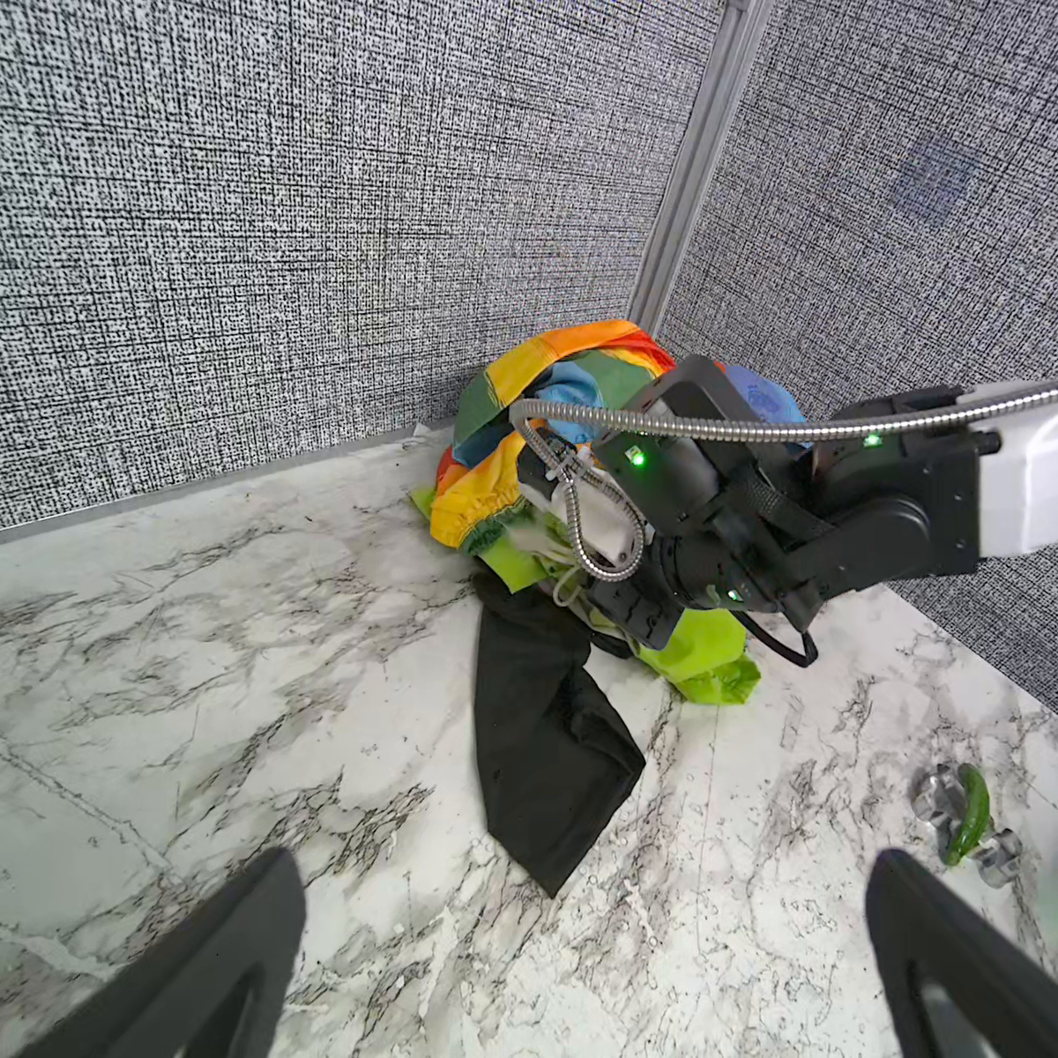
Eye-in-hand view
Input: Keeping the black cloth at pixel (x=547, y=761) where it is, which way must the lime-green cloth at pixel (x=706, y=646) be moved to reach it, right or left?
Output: Left
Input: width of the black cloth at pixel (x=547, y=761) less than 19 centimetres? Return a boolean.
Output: True
